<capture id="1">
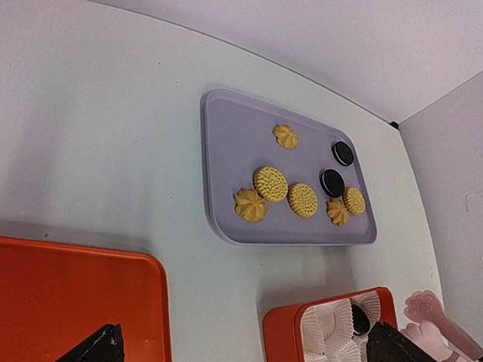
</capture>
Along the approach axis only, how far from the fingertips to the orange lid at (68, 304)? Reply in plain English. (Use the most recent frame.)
Estimated 8.1 cm.
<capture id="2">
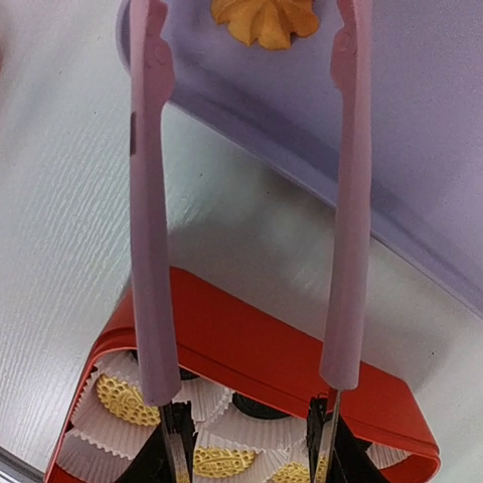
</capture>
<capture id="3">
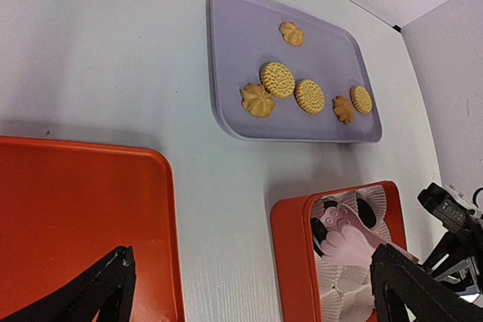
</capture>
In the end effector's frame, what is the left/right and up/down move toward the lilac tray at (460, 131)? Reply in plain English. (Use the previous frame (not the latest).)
9.8 cm right and 7.4 cm up should do it.
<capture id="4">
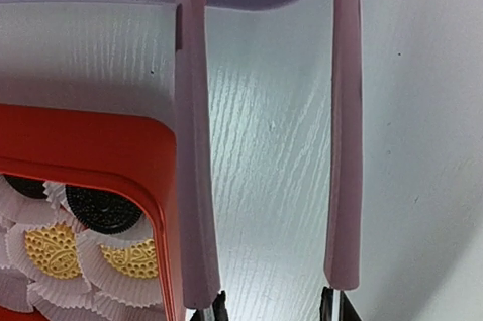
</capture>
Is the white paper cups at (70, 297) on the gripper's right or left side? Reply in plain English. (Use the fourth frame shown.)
Left!
